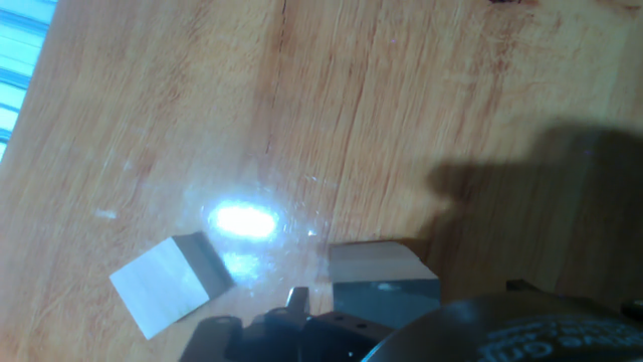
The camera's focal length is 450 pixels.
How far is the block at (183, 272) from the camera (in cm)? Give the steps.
True size ≈ 7.3 cm
Edge pixels: (127, 308), (215, 253)
Size in the image = √((215 - 127)² + (308 - 253)²) = 104 px
Distance = focal length · true size / size in the image = 450 · 7.3 / 104 = 31.6 cm
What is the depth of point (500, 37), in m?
0.36
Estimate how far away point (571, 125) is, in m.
0.36
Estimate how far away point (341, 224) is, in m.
0.35
